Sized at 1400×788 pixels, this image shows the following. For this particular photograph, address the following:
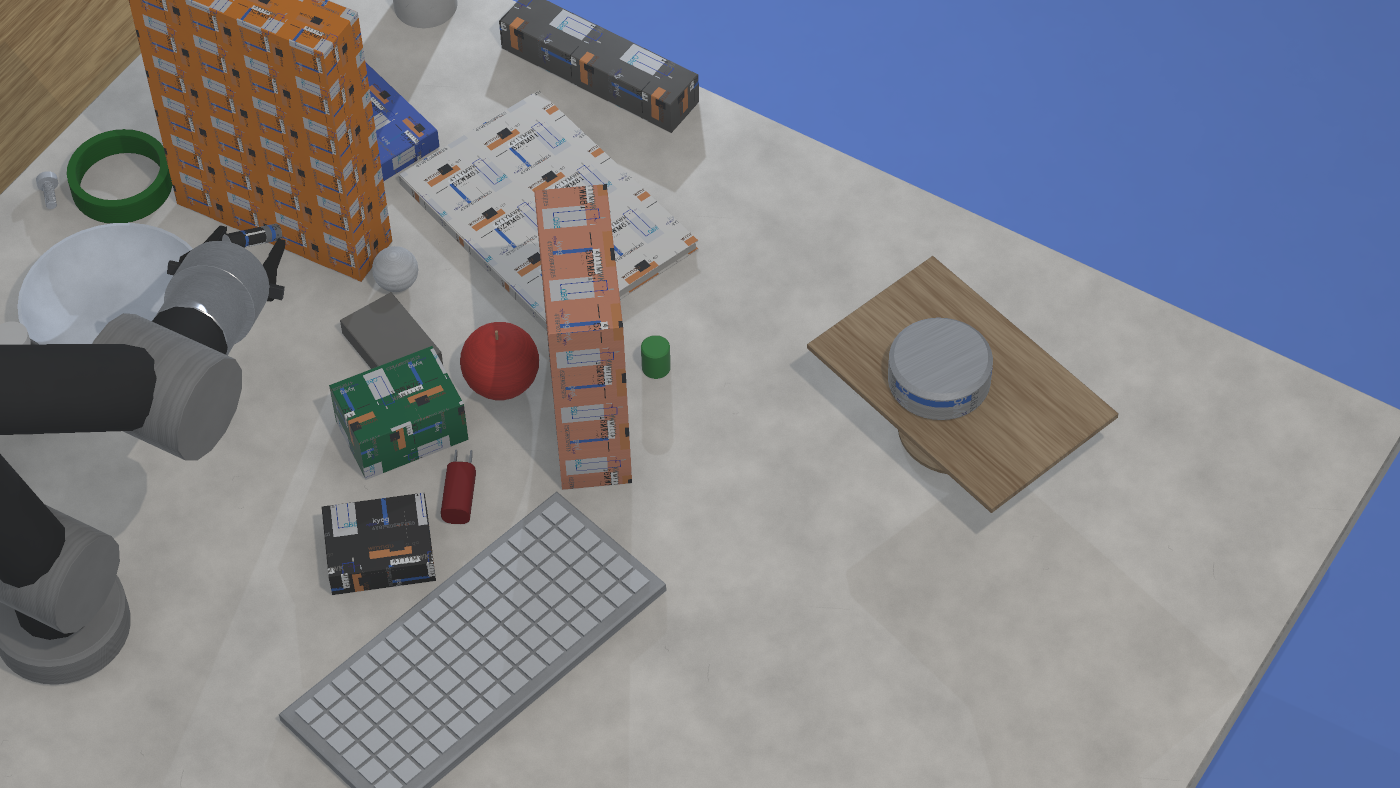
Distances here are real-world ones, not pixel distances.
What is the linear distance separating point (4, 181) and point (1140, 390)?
127.8 centimetres

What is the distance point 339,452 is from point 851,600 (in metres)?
0.454

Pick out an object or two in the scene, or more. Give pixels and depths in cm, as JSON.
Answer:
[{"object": "book", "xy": [501, 206], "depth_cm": 271.4}]

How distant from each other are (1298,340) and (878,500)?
1043mm

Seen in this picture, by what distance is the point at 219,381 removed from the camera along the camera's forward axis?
7.416 ft

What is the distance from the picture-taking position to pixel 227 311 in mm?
2350

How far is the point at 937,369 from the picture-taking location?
2.483 m

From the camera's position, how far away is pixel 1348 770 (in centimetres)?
309.9

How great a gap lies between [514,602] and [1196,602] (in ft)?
1.813

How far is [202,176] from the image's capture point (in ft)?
8.791

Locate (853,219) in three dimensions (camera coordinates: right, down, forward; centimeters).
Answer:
(13.7, -15.6, 271.6)

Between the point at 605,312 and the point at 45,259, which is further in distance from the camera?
the point at 45,259

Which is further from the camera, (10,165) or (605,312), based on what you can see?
(10,165)

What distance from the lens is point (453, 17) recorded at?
287.0 cm

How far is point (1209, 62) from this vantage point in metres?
3.677

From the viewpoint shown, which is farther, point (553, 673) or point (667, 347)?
point (667, 347)

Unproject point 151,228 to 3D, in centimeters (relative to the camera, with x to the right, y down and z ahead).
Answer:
(-48.1, -14.5, 267.3)

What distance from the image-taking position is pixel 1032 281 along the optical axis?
2671 mm
